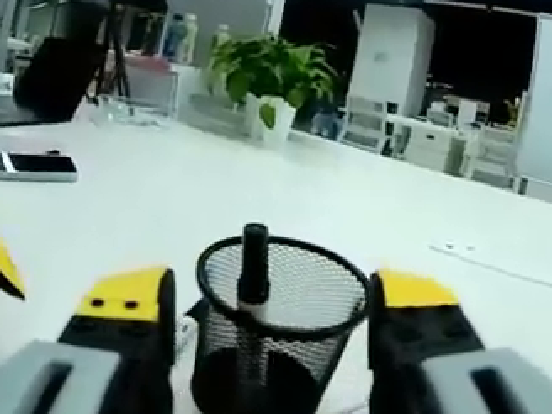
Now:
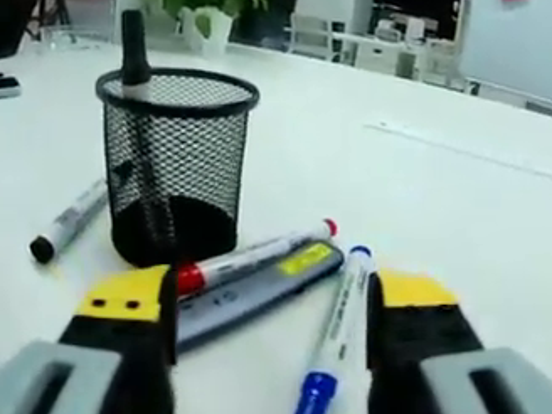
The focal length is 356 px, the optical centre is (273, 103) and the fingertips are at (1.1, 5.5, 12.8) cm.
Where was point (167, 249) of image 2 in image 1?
[255, 412]
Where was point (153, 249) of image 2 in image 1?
[240, 406]
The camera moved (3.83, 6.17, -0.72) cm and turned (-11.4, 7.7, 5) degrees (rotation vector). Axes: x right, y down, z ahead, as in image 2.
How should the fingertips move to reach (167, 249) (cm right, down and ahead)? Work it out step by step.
In image 1: (255, 412)
Lens distortion: too large to triangulate
Depth: about 17.0 cm
Right of the camera: about -5.6 cm
Down from the camera: about 7.7 cm
From the fingertips = (right, down, depth) - fingertips = (-5.6, 7.7, 17.0) - (1.1, 5.5, 12.8) = (-6.7, 2.2, 4.2) cm
Between the fingers? no
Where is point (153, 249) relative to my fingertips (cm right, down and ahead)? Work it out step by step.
In image 1: (240, 406)
Lens distortion: too large to triangulate
Depth: about 16.8 cm
Right of the camera: about -6.3 cm
Down from the camera: about 7.7 cm
From the fingertips = (right, down, depth) - fingertips = (-6.3, 7.7, 16.8) - (1.1, 5.5, 12.8) = (-7.4, 2.2, 4.0) cm
Between the fingers? no
